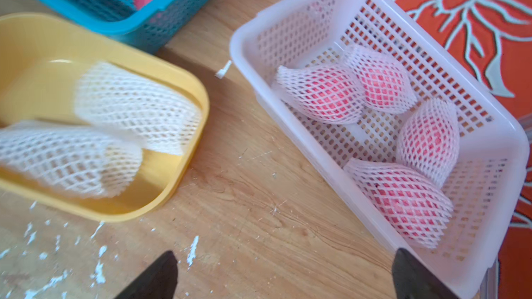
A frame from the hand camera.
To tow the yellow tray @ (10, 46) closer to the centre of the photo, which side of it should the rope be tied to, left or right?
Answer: right
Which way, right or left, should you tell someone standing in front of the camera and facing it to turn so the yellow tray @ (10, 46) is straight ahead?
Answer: right
